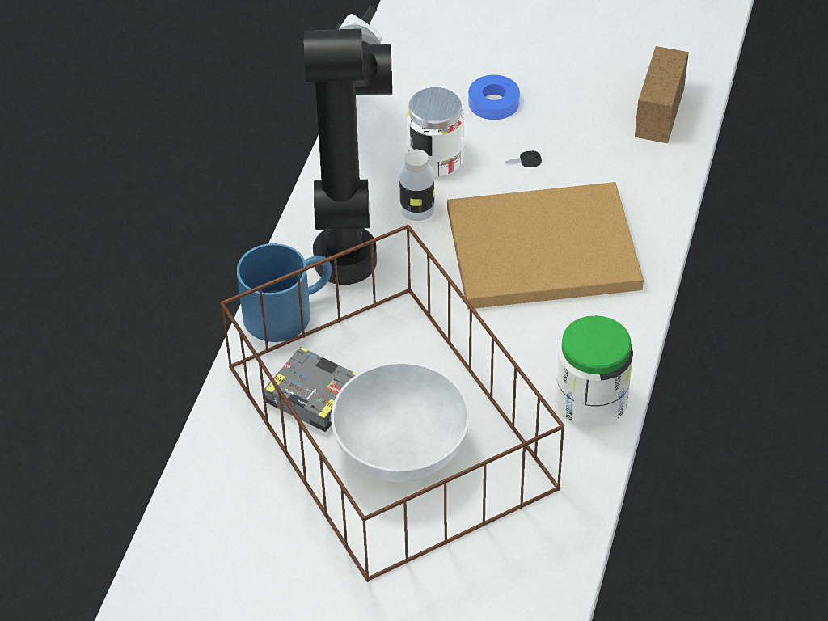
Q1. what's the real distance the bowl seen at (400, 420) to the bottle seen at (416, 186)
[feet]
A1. Approximately 1.1 ft.

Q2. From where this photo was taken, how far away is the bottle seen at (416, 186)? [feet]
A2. Estimated at 7.9 ft.

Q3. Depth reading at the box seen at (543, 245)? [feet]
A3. It's roughly 7.8 ft from the lens.

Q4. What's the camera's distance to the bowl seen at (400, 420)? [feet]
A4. It's about 7.3 ft away.

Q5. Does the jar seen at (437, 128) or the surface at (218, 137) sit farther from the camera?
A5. The surface at (218, 137) lies farther out.

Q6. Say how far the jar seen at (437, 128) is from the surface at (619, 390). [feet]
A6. Somewhere around 1.5 ft.

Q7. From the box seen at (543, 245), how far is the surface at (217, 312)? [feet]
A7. Just about 3.0 ft.

